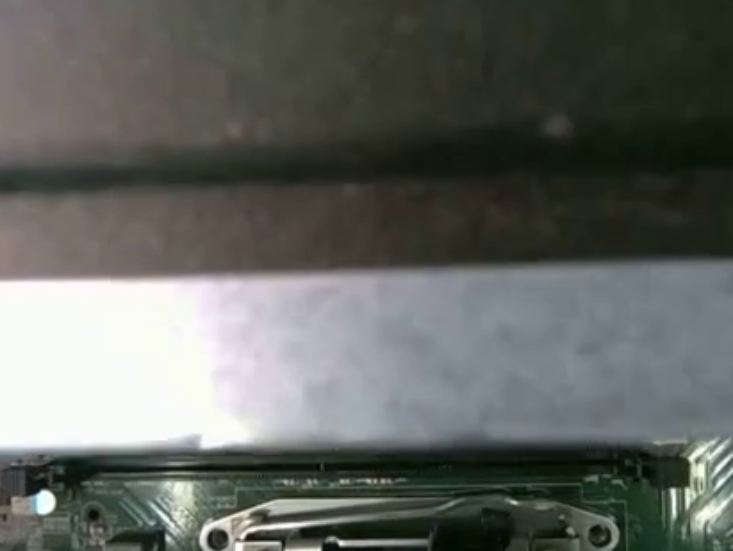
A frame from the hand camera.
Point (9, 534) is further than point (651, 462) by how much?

That's about 2.5 centimetres.

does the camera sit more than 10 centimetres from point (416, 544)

yes

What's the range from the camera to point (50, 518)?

Depth: 18.5 centimetres.

